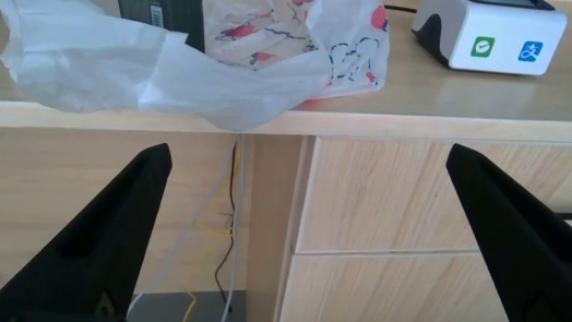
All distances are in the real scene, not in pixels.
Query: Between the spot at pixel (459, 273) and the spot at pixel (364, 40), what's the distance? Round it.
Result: 28 cm
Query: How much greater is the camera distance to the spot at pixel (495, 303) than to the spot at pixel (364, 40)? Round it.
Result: 17 cm
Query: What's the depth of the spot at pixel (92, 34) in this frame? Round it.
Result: 13 cm
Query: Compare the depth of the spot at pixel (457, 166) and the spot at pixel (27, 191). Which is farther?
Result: the spot at pixel (27, 191)
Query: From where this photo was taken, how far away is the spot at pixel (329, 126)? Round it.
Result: 25 cm
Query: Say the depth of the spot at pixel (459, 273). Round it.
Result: 39 cm
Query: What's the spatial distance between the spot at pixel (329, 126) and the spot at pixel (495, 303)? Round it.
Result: 37 cm
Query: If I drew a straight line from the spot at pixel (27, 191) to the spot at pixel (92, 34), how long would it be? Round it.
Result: 87 cm
